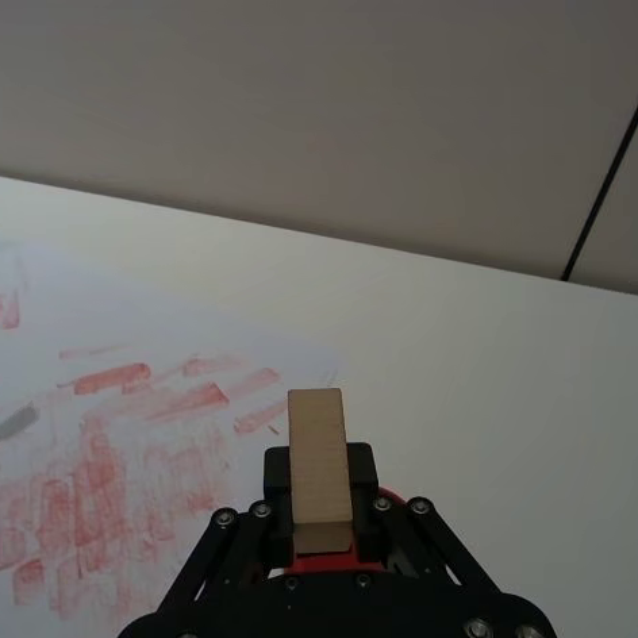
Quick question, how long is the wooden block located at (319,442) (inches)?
about 2.0 in
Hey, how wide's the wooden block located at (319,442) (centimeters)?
about 1.7 cm
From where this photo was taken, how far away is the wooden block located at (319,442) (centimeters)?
about 16.7 cm
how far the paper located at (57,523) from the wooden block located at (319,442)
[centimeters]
about 16.5 cm
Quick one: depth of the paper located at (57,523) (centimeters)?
about 25.6 cm
